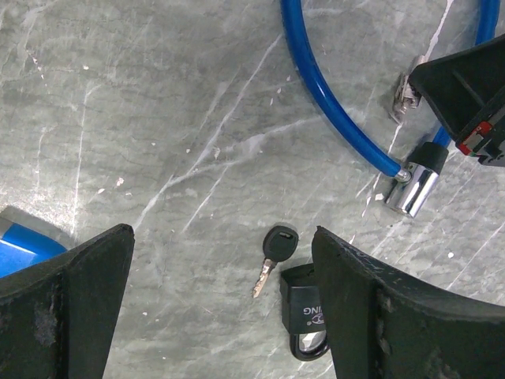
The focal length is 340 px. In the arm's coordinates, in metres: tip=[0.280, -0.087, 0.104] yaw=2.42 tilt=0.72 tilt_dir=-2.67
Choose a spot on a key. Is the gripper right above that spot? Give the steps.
Key: pixel (279, 244)
Spot straight below the gripper: (185, 187)
Offset right in the image ≈ 0.071 m
Offset up in the image ≈ -0.047 m
Image right, in the arm's axes = (cos(yaw), sin(yaw)) = (cos(2.42), sin(2.42)) = (-0.751, 0.661)
Image up, in the arm's axes = (-sin(yaw), cos(yaw)) = (-0.661, -0.751)
Move = offset right × image right + offset up × image up = 0.071 × (-0.751, 0.661) + (-0.047) × (-0.661, -0.751) = (-0.022, 0.082) m
Target = tip + move = (0.280, -0.087) + (-0.022, 0.082) = (0.258, -0.005) m
Length of the move = √((-0.022)² + 0.082²) = 0.085 m
Lined up (within 0.02 m)? 0.085 ≥ 0.02, so no
